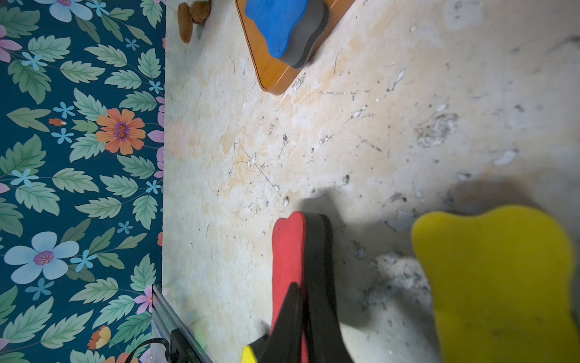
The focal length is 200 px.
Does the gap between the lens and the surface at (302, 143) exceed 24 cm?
No

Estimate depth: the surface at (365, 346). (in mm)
107 mm

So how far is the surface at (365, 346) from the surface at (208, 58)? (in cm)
33.9 cm

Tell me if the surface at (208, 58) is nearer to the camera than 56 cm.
Yes

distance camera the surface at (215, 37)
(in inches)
10.6 in

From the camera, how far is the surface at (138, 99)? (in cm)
53.1 cm

